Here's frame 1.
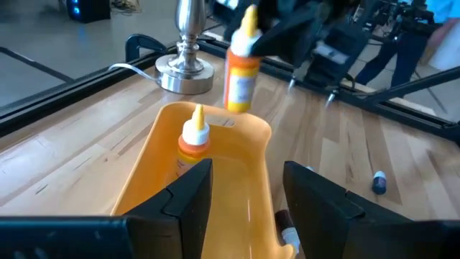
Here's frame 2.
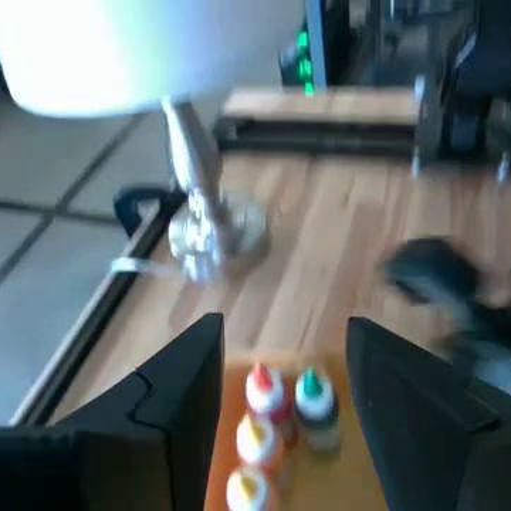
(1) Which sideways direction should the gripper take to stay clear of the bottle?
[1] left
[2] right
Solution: [1] left
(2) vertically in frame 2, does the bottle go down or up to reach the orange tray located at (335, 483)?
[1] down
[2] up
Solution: [1] down
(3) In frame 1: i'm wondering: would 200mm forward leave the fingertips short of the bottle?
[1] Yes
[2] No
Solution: [2] No
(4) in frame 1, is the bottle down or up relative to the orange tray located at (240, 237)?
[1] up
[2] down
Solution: [1] up
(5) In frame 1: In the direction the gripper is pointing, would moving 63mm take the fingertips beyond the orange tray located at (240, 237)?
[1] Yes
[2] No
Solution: [2] No
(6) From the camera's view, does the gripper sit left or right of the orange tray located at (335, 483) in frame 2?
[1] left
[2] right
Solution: [1] left
